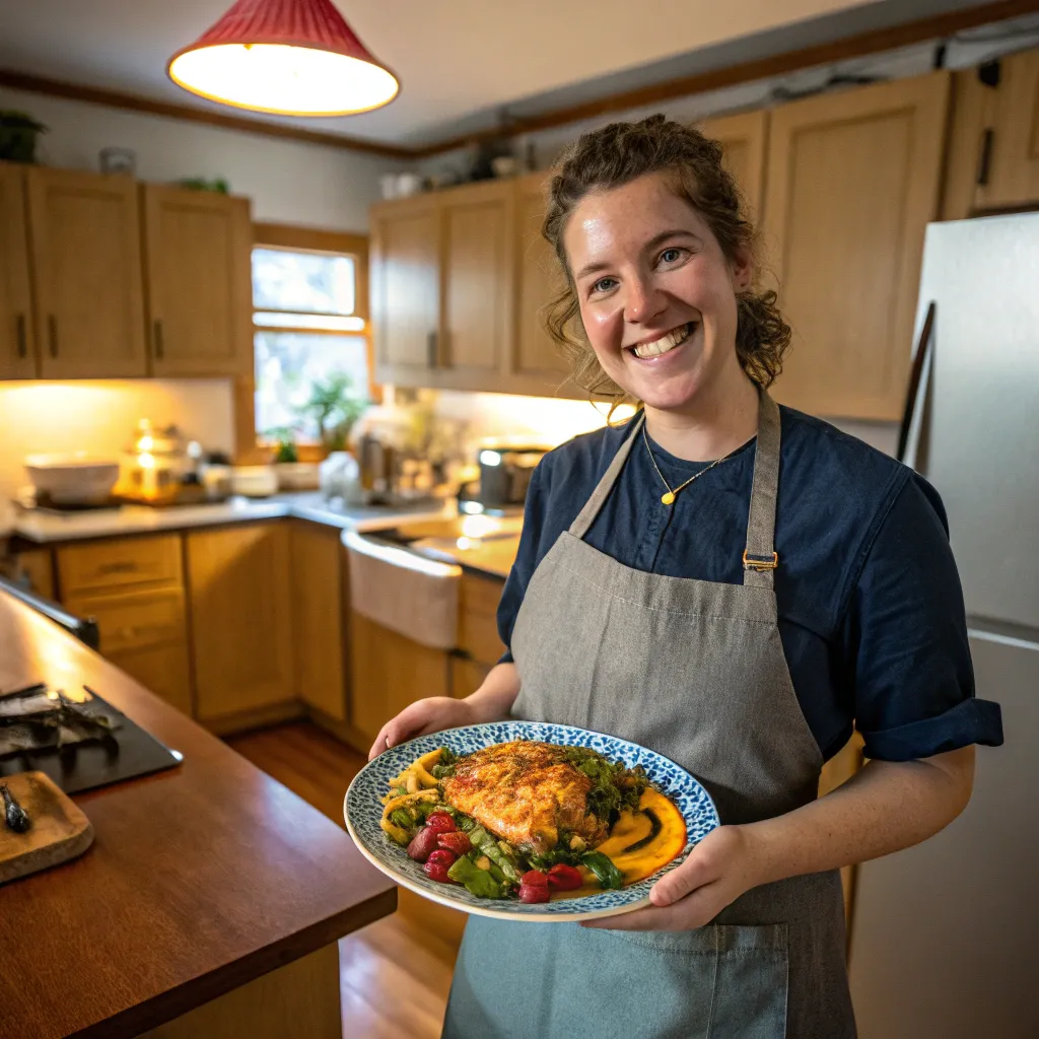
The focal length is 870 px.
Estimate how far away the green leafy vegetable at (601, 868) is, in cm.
82.7
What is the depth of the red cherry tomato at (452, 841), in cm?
85.7
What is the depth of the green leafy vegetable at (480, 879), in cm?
80.3
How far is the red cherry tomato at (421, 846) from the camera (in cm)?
85.4
